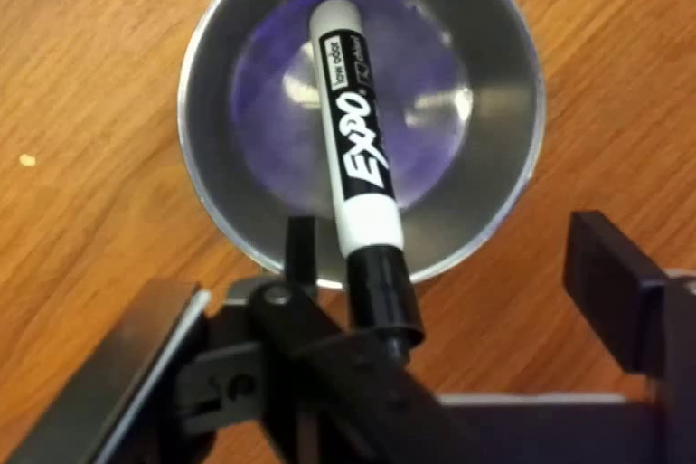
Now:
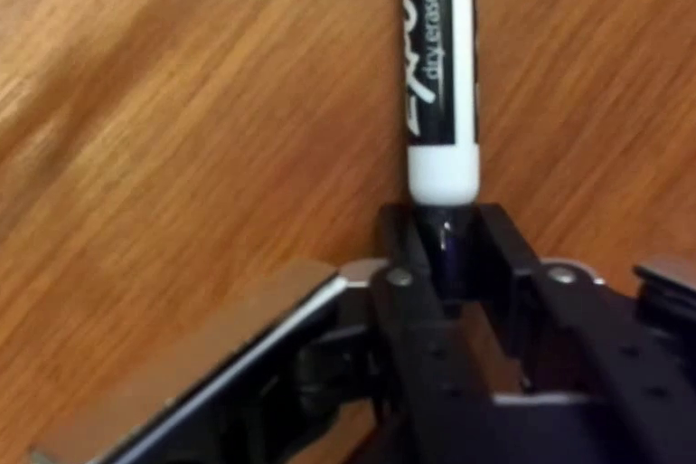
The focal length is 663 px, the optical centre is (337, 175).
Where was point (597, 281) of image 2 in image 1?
on the gripper
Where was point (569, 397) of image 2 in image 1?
on the gripper
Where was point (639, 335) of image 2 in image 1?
on the gripper
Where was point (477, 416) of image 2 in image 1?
on the gripper
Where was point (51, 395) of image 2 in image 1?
out of view
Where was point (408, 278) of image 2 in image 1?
on the gripper
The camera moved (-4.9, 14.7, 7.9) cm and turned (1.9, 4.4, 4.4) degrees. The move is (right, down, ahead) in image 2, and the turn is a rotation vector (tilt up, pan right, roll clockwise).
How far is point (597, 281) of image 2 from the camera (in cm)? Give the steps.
In image 1: it moves with the camera, so can't triangulate
Depth by eye ≈ 12.4 cm
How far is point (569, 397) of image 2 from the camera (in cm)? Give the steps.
In image 1: it moves with the camera, so can't triangulate
Depth by eye ≈ 9.4 cm
